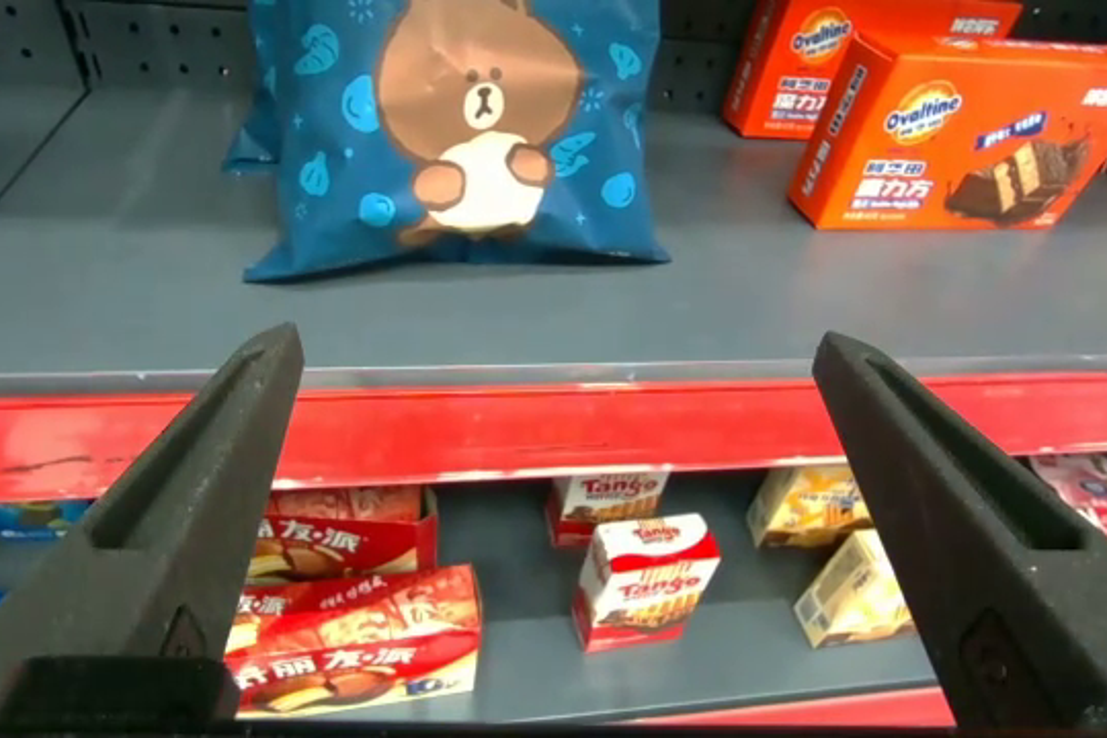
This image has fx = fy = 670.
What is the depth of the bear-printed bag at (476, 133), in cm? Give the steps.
Actual size ≈ 16.5 cm
Endpoints: (281, 141), (641, 128)
Size in pixels = √((641 - 281)² + (141 - 128)²) = 360 px
Distance from the camera = focal length · actual size / size in pixels = 670 · 16.5 / 360 = 30.7 cm
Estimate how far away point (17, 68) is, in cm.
43.5
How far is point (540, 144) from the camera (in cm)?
30.8
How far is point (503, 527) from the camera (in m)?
0.70
